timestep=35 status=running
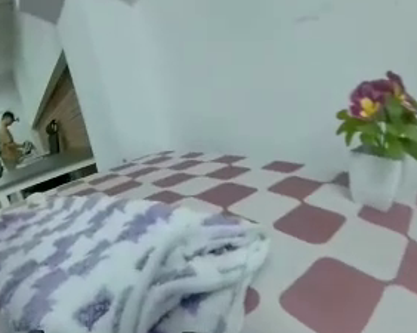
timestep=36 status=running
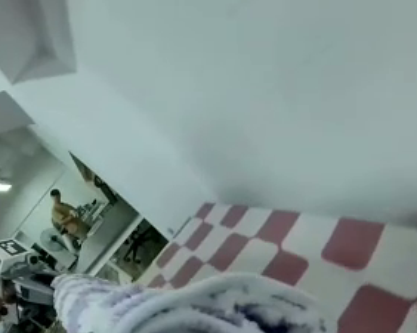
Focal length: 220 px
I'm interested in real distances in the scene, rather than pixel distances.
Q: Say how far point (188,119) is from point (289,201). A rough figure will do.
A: roughly 27 cm
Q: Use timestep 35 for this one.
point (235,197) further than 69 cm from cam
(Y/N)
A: N
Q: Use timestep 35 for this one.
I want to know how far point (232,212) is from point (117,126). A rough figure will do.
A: They're about 63 cm apart.
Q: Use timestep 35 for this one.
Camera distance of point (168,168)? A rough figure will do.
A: I'd estimate 57 cm.
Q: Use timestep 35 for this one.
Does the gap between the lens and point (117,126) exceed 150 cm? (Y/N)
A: N
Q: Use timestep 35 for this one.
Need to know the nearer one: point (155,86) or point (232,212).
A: That would be point (232,212).
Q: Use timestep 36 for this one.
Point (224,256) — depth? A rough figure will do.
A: It's roughly 48 cm from the lens.
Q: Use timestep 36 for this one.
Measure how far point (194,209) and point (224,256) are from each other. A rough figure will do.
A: Estimated: 30 cm.
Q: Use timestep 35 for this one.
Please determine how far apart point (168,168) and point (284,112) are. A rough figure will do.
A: Straight line: 30 cm.
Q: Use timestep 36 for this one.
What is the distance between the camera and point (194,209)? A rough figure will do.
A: Approximately 77 cm.
